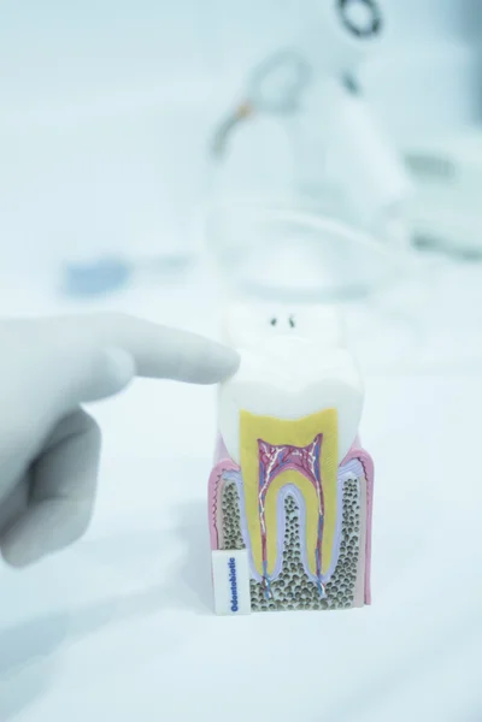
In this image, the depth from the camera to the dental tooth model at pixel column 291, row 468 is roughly 16 in.
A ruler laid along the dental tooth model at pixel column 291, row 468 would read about 4 in.
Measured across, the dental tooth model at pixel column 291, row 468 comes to 2 in.
